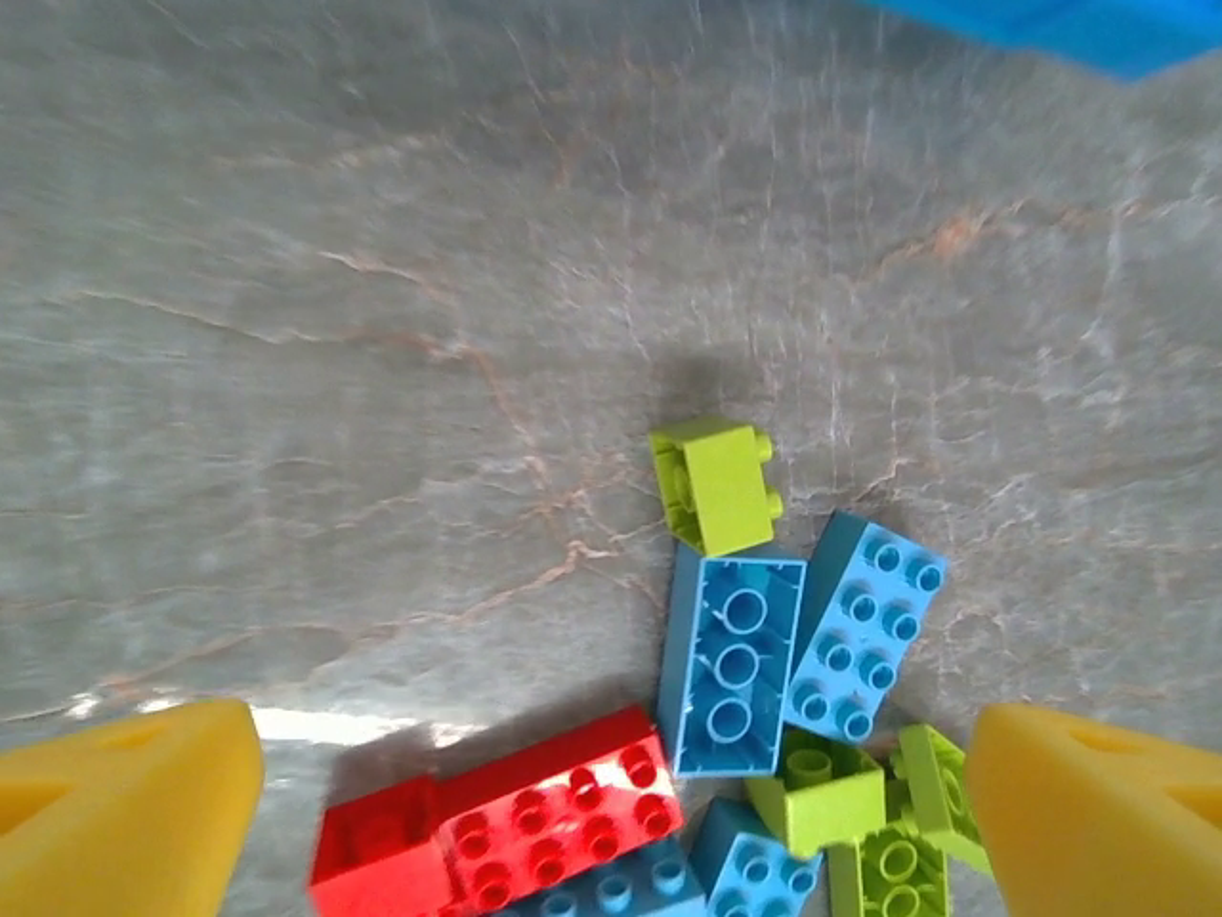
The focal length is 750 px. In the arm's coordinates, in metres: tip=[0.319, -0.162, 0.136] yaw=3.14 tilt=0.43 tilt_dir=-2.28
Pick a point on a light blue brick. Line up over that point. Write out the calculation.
Light blue brick: at (728, 654)
Going straight down, the gripper lands at: (489, 534)
Gap right in the image ≈ 0.065 m
Gap up in the image ≈ -0.038 m
Image right, in the arm's axes = (cos(yaw), sin(yaw)) = (cos(3.14), sin(3.14)) = (-1.000, 0.002)
Image up, in the arm's axes = (-sin(yaw), cos(yaw)) = (-0.002, -1.000)
Move = gap right × image right + gap up × image up = 0.065 × (-1.000, 0.002) + (-0.038) × (-0.002, -1.000) = (-0.065, 0.038) m
Goal = tip + move = (0.319, -0.162) + (-0.065, 0.038) = (0.254, -0.124) m
Length of the move = √((-0.065)² + 0.038²) = 0.075 m
Lined up already (within 0.02 m)? 0.075 ≥ 0.02, so no
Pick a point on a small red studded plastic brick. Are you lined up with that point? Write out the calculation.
Small red studded plastic brick: at (554, 810)
Going straight down, the gripper lands at: (489, 534)
Gap right in the image ≈ 0.012 m
Gap up in the image ≈ -0.075 m
Image right, in the arm's axes = (cos(yaw), sin(yaw)) = (cos(3.14), sin(3.14)) = (-1.000, 0.002)
Image up, in the arm's axes = (-sin(yaw), cos(yaw)) = (-0.002, -1.000)
Move = gap right × image right + gap up × image up = 0.012 × (-1.000, 0.002) + (-0.075) × (-0.002, -1.000) = (-0.012, 0.075) m
Goal = tip + move = (0.319, -0.162) + (-0.012, 0.075) = (0.307, -0.087) m
Length of the move = √((-0.012)² + 0.075²) = 0.076 m
Lined up (within 0.02 m)? 0.076 ≥ 0.02, so no
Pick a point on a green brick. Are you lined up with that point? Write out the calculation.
Green brick: at (718, 505)
Going straight down, the gripper lands at: (489, 534)
Gap right in the image ≈ 0.054 m
Gap up in the image ≈ 0.010 m
Image right, in the arm's axes = (cos(yaw), sin(yaw)) = (cos(3.14), sin(3.14)) = (-1.000, 0.002)
Image up, in the arm's axes = (-sin(yaw), cos(yaw)) = (-0.002, -1.000)
Move = gap right × image right + gap up × image up = 0.054 × (-1.000, 0.002) + 0.010 × (-0.002, -1.000) = (-0.054, -0.010) m
Goal = tip + move = (0.319, -0.162) + (-0.054, -0.010) = (0.265, -0.172) m
Length of the move = √((-0.054)² + (-0.010)²) = 0.055 m
Lined up (within 0.02 m)? 0.055 ≥ 0.02, so no
